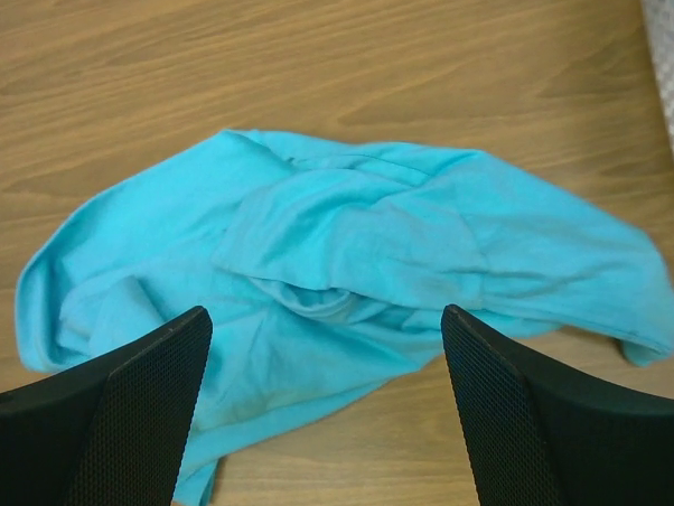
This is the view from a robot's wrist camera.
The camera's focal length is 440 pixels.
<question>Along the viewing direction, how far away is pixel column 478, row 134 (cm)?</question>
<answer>28.6 cm</answer>
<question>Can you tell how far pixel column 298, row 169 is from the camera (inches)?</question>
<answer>11.8 in</answer>
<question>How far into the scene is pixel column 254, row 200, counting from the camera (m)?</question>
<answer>0.293 m</answer>
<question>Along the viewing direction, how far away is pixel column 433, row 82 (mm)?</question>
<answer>298 mm</answer>
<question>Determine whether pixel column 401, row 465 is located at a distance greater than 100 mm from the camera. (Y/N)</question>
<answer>Y</answer>
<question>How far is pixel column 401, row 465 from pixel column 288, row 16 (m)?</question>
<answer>0.326 m</answer>
